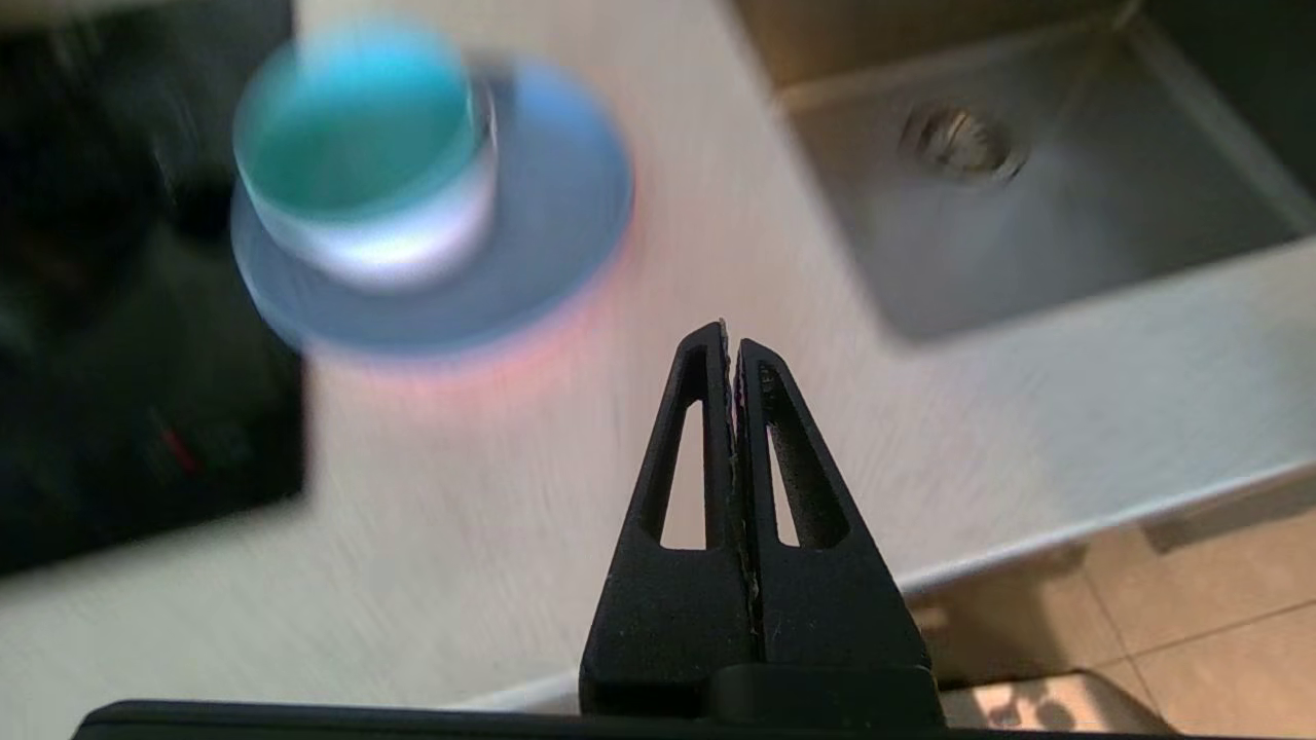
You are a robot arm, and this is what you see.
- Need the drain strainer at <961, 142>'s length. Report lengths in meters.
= 0.113
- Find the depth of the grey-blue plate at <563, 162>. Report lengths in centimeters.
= 37.6
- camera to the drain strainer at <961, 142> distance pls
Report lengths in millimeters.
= 642
